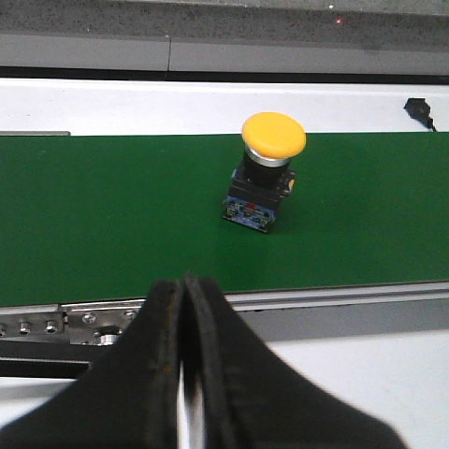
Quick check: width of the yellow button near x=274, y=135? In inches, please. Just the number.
1.5
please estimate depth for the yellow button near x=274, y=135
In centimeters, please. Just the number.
26.9
